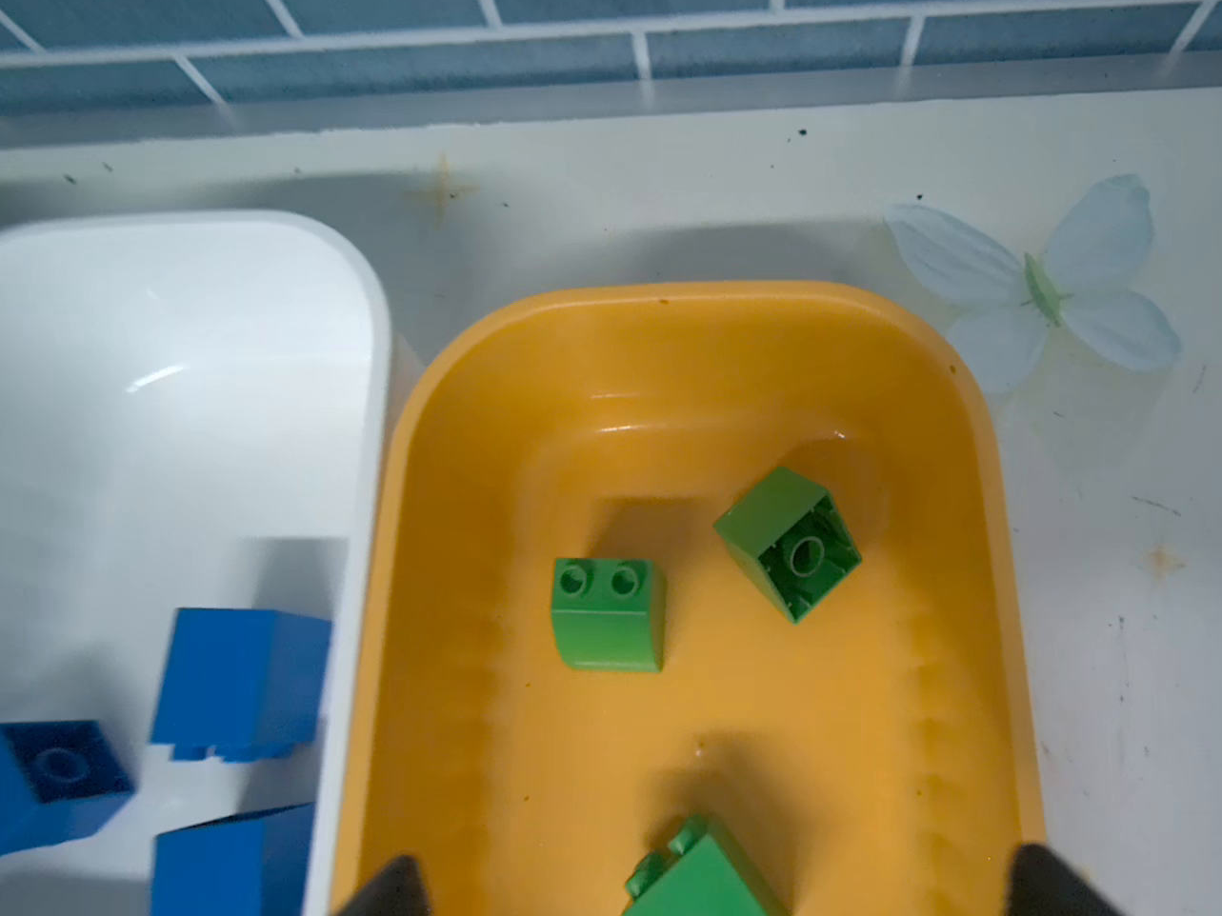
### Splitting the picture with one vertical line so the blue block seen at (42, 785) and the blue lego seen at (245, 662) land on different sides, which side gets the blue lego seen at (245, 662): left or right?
right

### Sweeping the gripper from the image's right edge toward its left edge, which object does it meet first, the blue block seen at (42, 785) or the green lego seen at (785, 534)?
the green lego

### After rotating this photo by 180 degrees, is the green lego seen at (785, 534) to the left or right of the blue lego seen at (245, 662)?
left

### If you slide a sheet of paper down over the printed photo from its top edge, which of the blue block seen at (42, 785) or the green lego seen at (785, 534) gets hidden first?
the green lego

